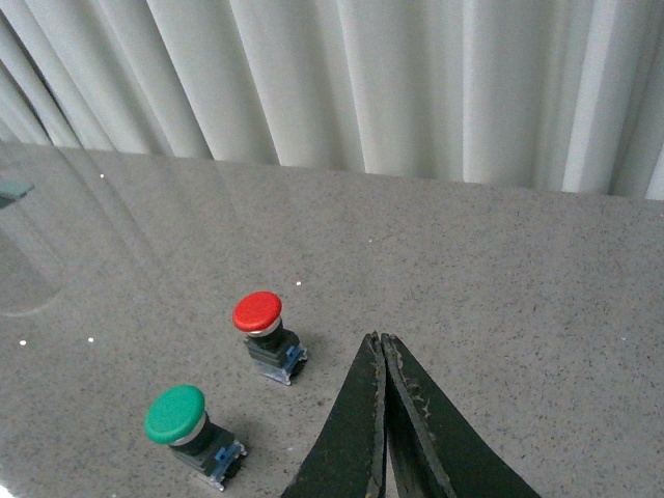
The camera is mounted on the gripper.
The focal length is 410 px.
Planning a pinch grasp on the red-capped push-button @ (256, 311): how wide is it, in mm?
37mm
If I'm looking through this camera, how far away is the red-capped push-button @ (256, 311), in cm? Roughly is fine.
30cm
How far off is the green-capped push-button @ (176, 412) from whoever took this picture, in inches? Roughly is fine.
10in
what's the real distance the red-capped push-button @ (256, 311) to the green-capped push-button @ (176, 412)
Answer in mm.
85mm
